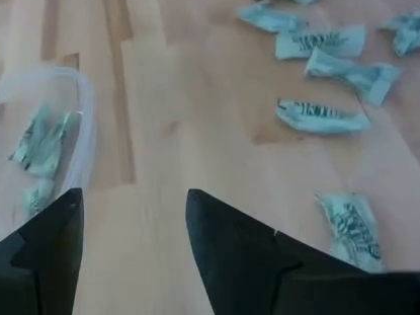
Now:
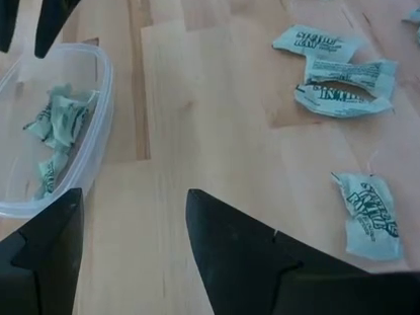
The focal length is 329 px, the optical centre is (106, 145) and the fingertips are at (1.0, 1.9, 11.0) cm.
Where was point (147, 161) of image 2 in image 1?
[133, 185]
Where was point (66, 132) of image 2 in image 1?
[49, 156]
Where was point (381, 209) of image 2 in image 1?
[363, 231]
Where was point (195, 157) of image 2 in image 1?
[182, 178]
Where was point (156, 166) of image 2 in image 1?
[143, 190]
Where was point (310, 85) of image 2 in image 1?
[291, 102]
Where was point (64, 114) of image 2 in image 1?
[46, 137]
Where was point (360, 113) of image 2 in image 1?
[341, 130]
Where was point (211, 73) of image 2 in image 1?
[193, 90]
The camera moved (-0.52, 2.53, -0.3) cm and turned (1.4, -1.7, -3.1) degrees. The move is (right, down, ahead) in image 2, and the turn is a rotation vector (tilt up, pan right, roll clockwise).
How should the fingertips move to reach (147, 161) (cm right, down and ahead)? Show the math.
Match in image 1: (133, 185)
Lens distortion: small
Without the rotation = (133, 185) rotated by (-1.4, 1.7, 3.1) degrees = (141, 195)
Disparity in y = 195 - 161 = 34 px
Pixels from centre = 195 - 145 = 50 px
Depth = (focal length * move down - pixels from centre * move ahead) / disparity = (329 * 2.53 - 50 * (-0.3)) / 34 = (832.37 - (-15)) / 34 = 847.37 / 34 = 24.9 cm
Right of the camera = (x - centre x) * depth / focal length = (147 - 106) * 24.9 / 329 = 3.1 cm
Down from the camera = (y - centre y) * depth / focal length = (161 - 145) * 24.9 / 329 = 1.2 cm
Offset = (right, down, depth) - fingertips = (3.1, 1.2, 24.9) - (1.0, 1.9, 11.0) = (2.1, -0.7, 13.9) cm
Is that point where the fingertips would close? no
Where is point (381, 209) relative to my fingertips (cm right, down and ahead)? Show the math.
Match in image 1: (363, 231)
Lens distortion: small
Without the rotation = (363, 231) rotated by (-1.4, 1.7, 3.1) degrees = (376, 256)
Disparity in y = 256 - 209 = 47 px
Pixels from centre = 256 - 145 = 111 px
Depth = (focal length * move down - pixels from centre * move ahead) / disparity = (329 * 2.53 - 111 * (-0.3)) / 47 = (832.37 - (-33.3)) / 47 = 865.67 / 47 = 18.4 cm
Right of the camera ~ 15.6 cm
Down from the camera ~ 3.6 cm
Offset = (right, down, depth) - fingertips = (15.6, 3.6, 18.4) - (1.0, 1.9, 11.0) = (14.6, 1.7, 7.4) cm
Is that point where the fingertips would close? no
